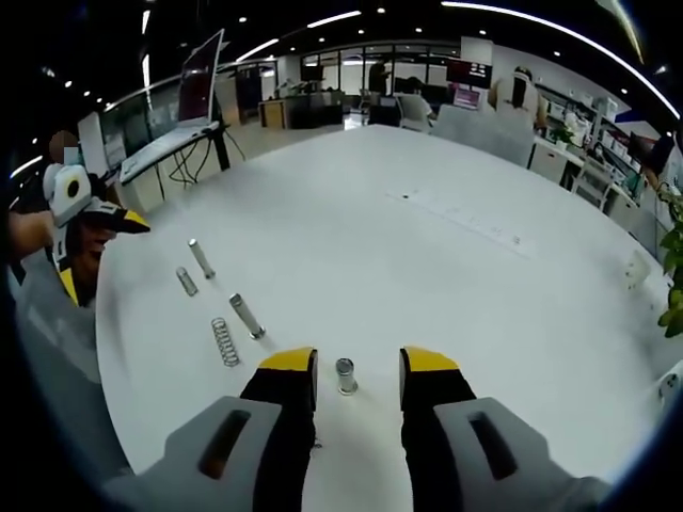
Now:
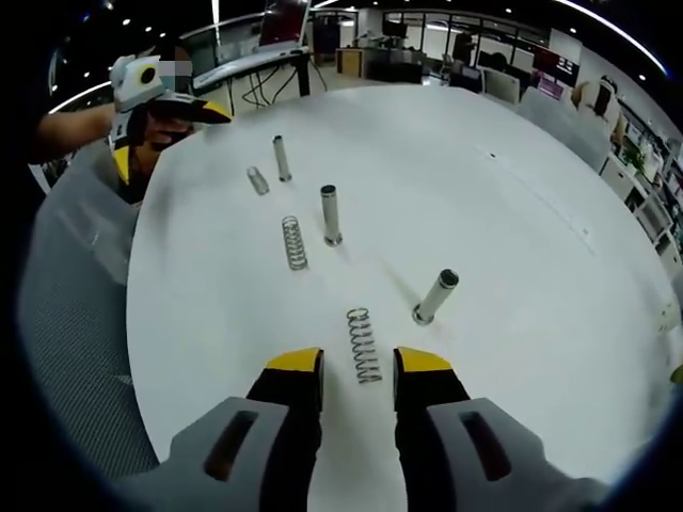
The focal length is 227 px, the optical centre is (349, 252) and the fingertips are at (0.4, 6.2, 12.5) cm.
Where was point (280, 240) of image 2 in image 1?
[213, 340]
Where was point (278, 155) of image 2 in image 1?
[197, 257]
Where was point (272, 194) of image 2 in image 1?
[201, 294]
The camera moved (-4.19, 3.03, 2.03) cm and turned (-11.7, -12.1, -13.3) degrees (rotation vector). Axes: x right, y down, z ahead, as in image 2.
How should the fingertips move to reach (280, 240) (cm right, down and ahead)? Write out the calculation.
Same point in image 1: (213, 340)
Lens distortion: too large to triangulate
Depth ≈ 20.6 cm
Right of the camera ≈ -6.6 cm
Down from the camera ≈ -1.1 cm
Offset = (right, down, depth) − fingertips = (-6.6, -1.1, 20.6) − (0.4, 6.2, 12.5) = (-7.0, -7.3, 8.1) cm
Between the fingers? no
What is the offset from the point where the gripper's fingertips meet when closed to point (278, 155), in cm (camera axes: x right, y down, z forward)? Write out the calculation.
Same point in image 1: (197, 257)
Lens distortion: too large to triangulate
Depth ≈ 23.4 cm
Right of the camera ≈ -8.2 cm
Down from the camera ≈ -11.2 cm
Offset = (right, down, depth) − fingertips = (-8.2, -11.2, 23.4) − (0.4, 6.2, 12.5) = (-8.6, -17.4, 10.9) cm
Between the fingers? no
